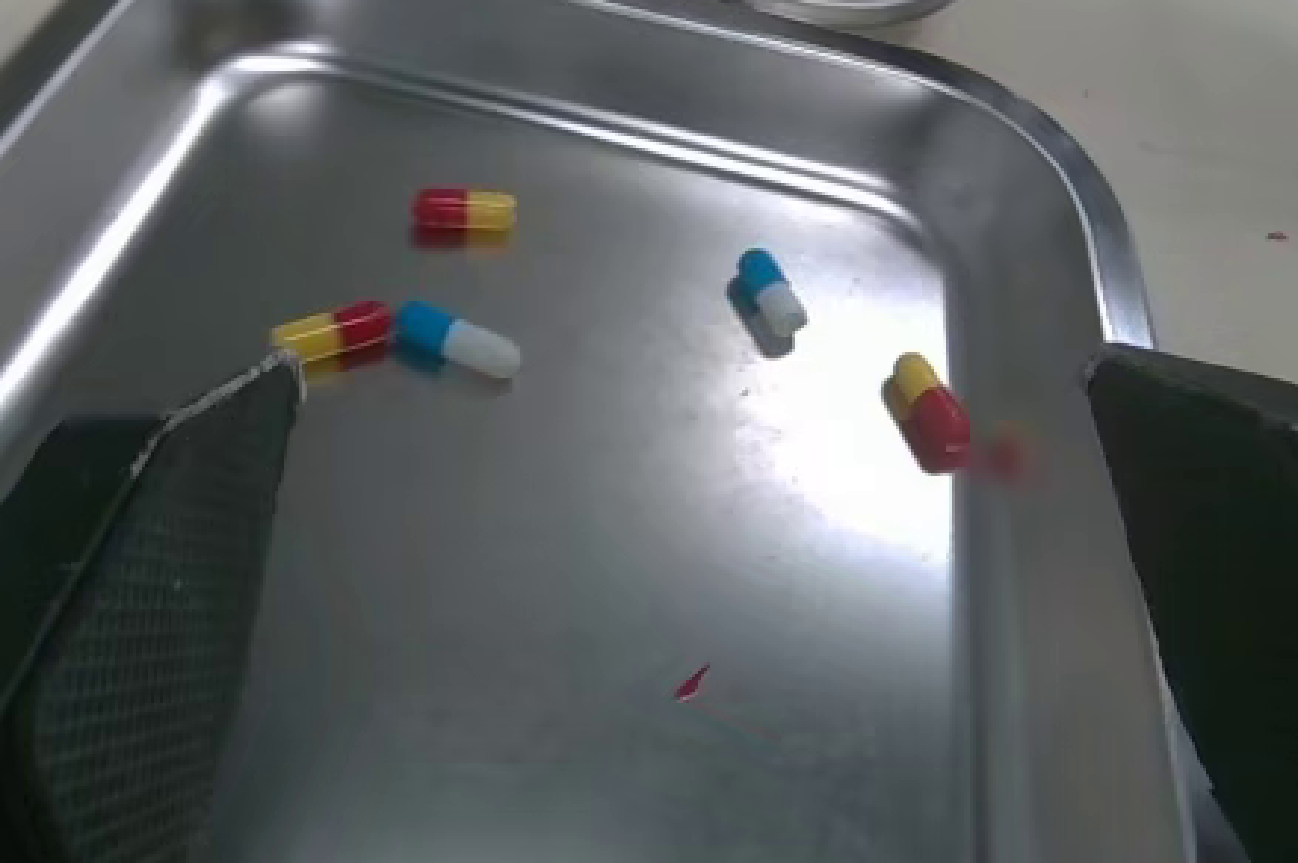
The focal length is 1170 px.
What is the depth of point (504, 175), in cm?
24.1
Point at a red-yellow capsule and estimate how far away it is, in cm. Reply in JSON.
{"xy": [468, 208], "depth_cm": 22.7}
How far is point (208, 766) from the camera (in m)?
0.077
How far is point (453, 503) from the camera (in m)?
0.186
